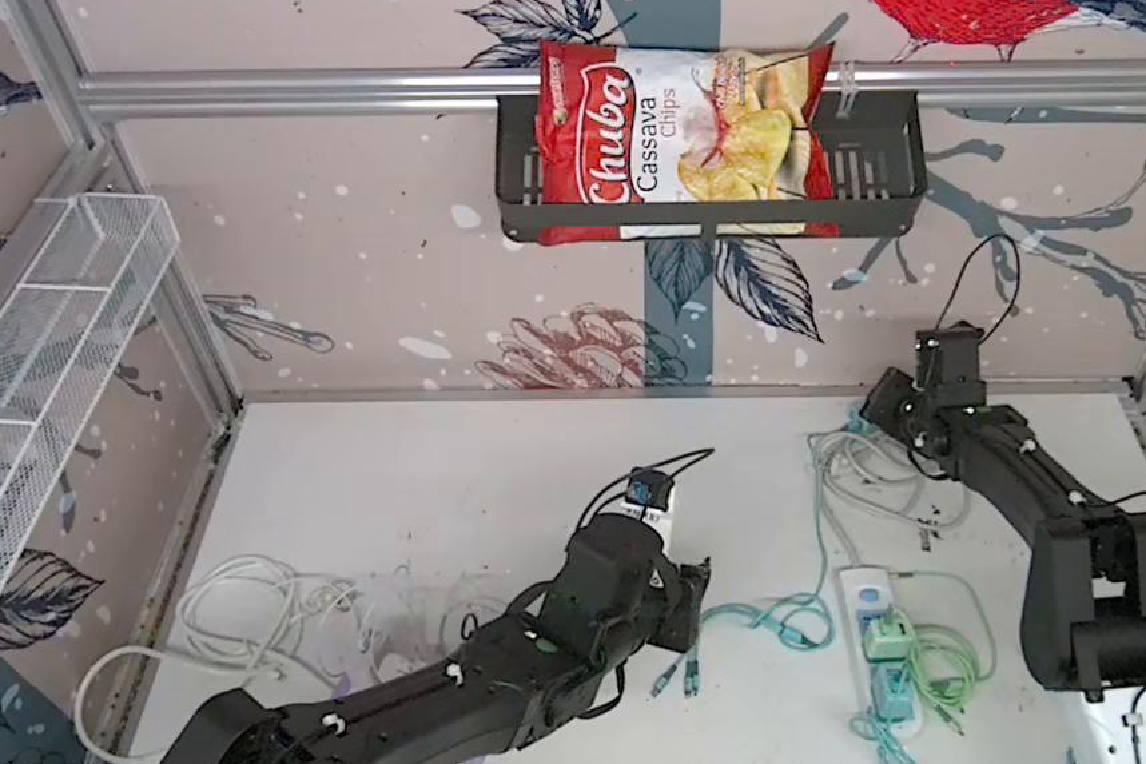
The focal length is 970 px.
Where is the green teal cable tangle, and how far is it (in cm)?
(807, 608), 103.6 cm
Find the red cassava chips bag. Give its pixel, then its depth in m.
(616, 123), 0.905 m
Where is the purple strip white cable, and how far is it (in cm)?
(289, 625), 101.8 cm
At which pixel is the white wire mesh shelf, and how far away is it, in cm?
(11, 396), 81.4 cm
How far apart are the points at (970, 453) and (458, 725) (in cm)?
53.2
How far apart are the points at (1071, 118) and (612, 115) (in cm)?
50.2
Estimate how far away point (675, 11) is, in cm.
94.9
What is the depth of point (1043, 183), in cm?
107.5
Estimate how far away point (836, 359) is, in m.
1.271
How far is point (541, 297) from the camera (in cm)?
119.6
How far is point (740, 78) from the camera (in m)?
0.881
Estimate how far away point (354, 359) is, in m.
1.260
